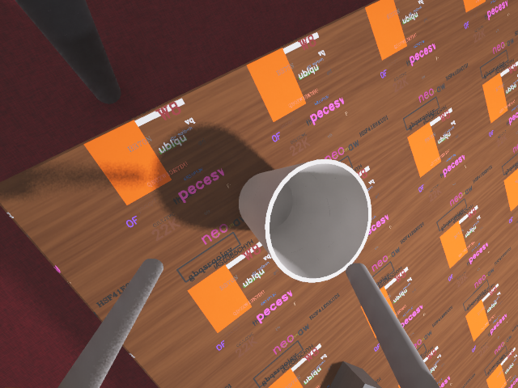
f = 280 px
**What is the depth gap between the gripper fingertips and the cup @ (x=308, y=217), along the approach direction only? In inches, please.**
4.9 in

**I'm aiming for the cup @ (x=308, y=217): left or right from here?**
right

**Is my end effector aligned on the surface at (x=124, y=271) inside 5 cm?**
no

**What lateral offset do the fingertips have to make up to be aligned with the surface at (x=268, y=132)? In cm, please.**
right by 1.1 cm

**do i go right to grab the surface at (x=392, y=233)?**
yes

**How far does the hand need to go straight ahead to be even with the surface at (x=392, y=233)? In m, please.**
0.198 m

